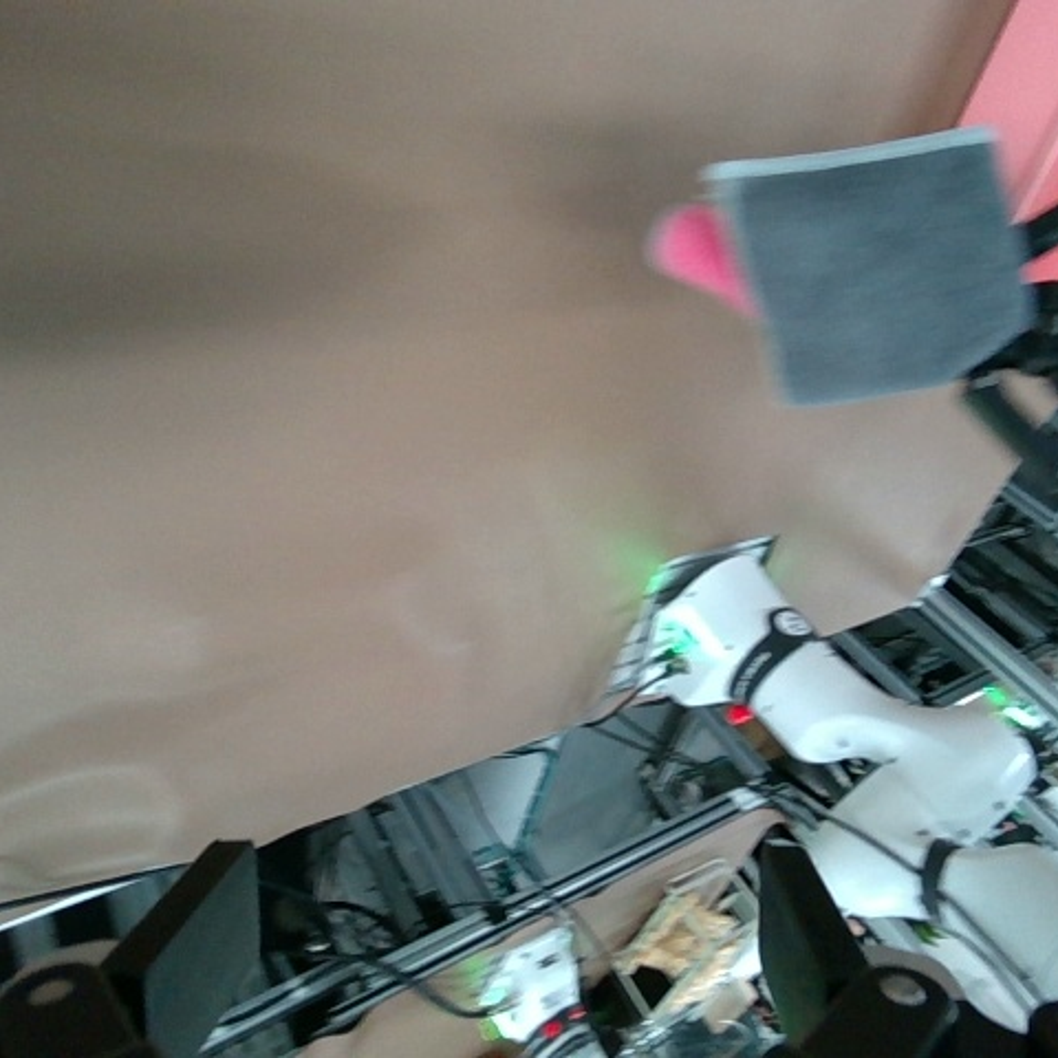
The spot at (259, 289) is 0 cm above the tabletop.
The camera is 48 cm above the tabletop.
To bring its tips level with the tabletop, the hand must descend 42 cm.
